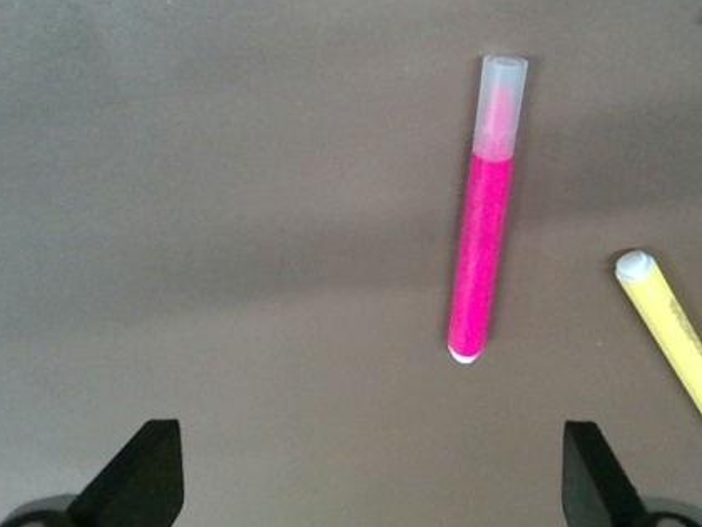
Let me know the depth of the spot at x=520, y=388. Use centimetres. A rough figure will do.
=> 30 cm
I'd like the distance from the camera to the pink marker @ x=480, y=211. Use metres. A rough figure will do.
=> 0.24 m
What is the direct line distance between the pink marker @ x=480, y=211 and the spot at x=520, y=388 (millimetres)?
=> 103 mm
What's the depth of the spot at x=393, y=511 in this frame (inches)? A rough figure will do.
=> 14 in
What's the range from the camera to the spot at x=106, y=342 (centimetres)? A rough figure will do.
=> 33 cm
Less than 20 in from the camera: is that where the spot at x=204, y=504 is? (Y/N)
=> Y
